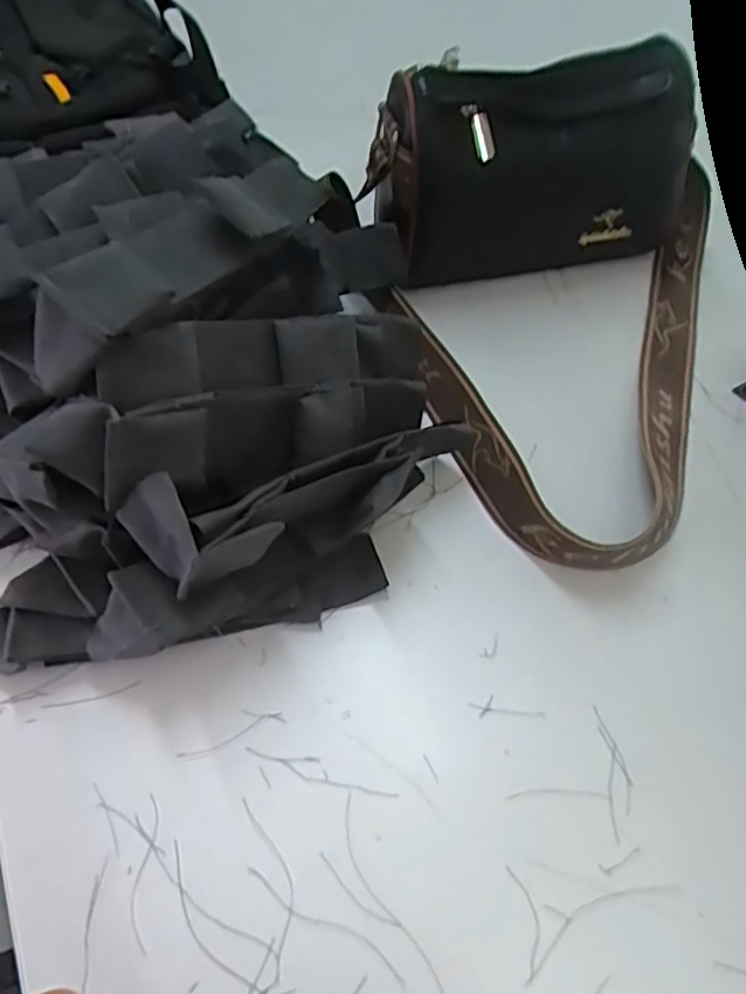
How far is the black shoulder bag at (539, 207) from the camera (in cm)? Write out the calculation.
Edge pixels: (549, 63), (583, 569)
True size ≈ 33.0 cm
Size in pixels = √((583 - 549)² + (569 - 63)²) = 507 px
Focal length ≈ 700 px
Depth = focal length × true size / size in pixels = 700 × 33.0 / 507 = 45.6 cm
